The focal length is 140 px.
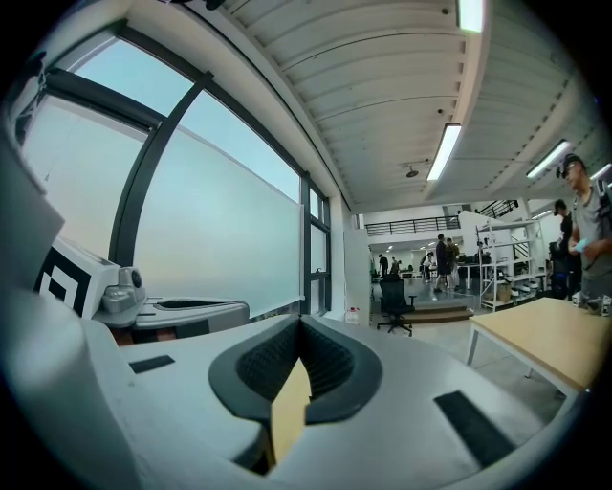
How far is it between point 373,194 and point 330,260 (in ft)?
6.422

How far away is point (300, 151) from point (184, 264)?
172.9cm

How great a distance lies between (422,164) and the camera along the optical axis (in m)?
1.882

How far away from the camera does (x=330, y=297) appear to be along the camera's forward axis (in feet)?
8.032

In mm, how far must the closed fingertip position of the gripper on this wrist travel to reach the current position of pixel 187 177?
1016

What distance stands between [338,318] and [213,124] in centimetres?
277.8

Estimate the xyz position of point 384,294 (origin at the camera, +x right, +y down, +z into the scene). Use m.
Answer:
(1.570, 0.970, 2.460)

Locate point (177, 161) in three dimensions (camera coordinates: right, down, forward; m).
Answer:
(-0.746, -0.490, 0.626)

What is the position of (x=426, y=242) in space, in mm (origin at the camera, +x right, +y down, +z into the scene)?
(4131, -33, 3977)

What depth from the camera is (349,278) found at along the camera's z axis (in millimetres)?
2366

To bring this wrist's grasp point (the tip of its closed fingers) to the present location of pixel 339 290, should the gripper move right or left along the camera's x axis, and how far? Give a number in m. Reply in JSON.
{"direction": "right", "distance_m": 0.652}

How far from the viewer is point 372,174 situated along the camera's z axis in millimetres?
2407

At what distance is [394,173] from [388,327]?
285.6cm

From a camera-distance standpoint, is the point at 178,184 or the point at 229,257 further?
the point at 229,257

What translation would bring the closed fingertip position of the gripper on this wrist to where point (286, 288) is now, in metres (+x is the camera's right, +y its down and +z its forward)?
(-0.169, 0.430, 1.399)

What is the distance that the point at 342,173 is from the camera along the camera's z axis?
2465mm

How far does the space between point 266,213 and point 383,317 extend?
10.348 feet

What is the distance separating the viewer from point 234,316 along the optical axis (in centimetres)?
11.7

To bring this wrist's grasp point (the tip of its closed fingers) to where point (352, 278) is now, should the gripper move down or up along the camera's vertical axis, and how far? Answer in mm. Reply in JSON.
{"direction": "down", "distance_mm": 532}

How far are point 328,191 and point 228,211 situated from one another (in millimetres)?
2089

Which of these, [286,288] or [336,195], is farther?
[336,195]

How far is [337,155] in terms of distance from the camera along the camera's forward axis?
79.39 inches

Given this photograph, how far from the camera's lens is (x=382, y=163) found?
2.061 metres

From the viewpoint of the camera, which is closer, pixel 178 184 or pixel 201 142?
pixel 178 184

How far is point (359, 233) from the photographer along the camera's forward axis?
7.969ft

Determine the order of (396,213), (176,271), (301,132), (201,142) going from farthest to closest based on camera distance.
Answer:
(396,213)
(301,132)
(201,142)
(176,271)

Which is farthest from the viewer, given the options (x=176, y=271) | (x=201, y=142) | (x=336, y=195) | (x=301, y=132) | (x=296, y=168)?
(x=336, y=195)
